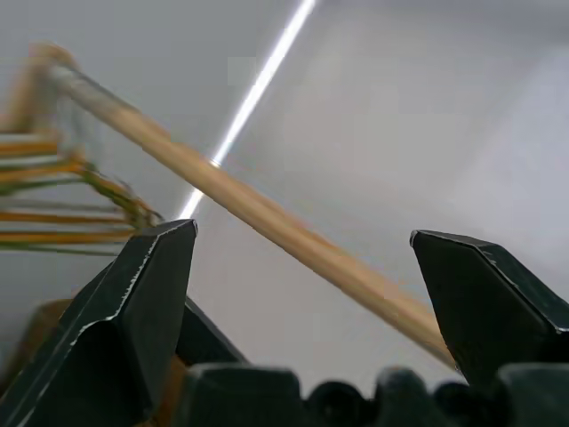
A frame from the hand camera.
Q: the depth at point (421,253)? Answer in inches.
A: 4.0 in.
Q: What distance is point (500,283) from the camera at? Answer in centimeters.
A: 6.7 cm.
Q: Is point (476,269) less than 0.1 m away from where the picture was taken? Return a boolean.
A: True
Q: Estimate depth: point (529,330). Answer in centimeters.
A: 6.1 cm.
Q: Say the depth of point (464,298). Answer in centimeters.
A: 7.9 cm.
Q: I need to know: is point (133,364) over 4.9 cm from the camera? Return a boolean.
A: True
